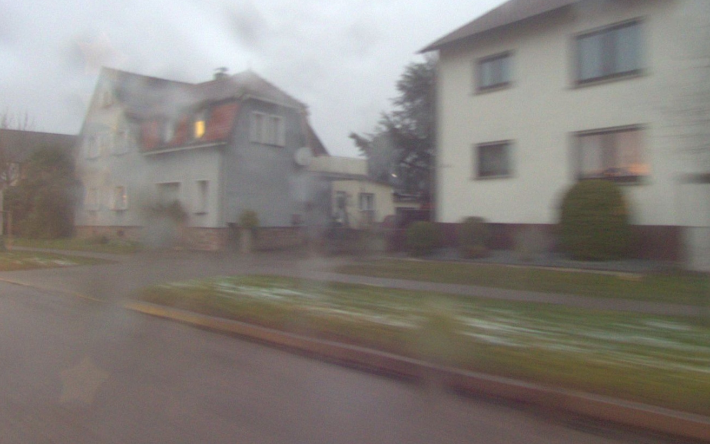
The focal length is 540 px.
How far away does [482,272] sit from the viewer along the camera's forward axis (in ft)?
43.5

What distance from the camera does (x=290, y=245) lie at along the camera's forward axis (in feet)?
85.3

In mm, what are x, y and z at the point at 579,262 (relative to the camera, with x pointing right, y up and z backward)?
(5428, -936, -13124)

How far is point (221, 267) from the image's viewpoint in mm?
16547

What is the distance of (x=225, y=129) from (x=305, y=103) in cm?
467

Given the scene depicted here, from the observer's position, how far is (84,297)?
10519mm

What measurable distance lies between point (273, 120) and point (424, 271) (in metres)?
13.9

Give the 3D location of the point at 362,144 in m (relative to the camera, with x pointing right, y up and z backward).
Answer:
(0.61, 6.16, -44.20)

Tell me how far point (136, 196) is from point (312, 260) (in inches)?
507

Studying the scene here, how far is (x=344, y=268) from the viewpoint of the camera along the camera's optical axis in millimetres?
15224

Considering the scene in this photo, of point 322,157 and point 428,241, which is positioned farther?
point 322,157

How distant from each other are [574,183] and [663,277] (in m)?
4.55

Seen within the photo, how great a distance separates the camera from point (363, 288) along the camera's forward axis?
10508mm

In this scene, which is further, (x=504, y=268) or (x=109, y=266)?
(x=109, y=266)

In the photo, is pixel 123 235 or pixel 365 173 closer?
pixel 123 235

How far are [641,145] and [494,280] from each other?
5662 millimetres

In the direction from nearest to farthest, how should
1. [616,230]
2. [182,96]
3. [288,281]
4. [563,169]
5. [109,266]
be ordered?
[288,281], [616,230], [563,169], [109,266], [182,96]

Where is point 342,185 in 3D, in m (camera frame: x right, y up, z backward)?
(-0.82, 2.32, -35.57)

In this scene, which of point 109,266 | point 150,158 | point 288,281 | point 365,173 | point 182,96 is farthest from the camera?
point 365,173

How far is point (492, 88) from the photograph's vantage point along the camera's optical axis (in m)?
17.4

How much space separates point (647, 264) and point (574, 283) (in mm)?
1495

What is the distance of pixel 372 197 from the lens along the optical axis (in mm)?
37566

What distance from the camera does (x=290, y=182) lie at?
25885 millimetres
